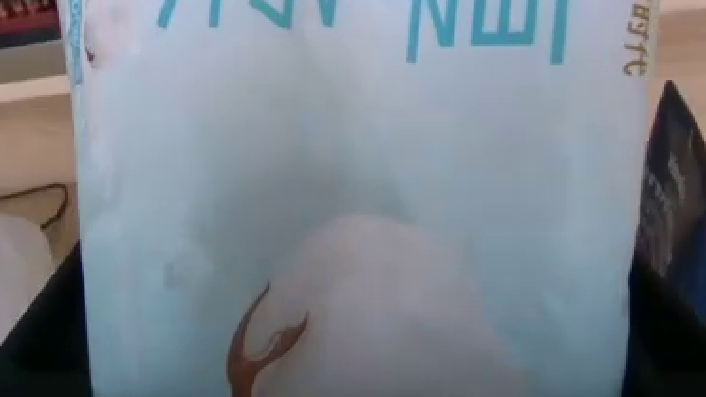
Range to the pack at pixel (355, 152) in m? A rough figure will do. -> 0.07 m
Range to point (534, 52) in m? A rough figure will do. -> 0.07 m
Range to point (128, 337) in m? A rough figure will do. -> 0.07 m
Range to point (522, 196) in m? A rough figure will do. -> 0.07 m
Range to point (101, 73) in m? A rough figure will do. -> 0.07 m
